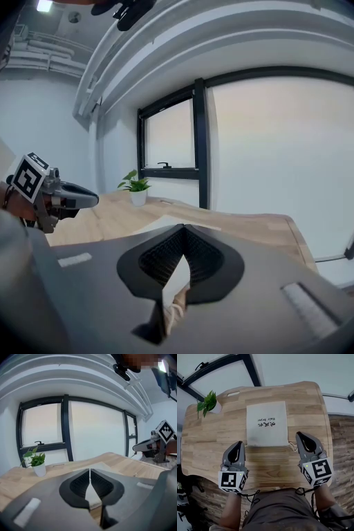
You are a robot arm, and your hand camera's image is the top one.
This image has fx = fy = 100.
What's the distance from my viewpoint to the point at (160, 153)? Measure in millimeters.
1196

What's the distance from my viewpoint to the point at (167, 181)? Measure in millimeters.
1169

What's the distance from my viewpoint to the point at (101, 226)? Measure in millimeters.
391

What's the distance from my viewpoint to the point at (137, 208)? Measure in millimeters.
591

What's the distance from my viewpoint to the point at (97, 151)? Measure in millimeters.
1504

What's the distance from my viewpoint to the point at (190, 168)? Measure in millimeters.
957

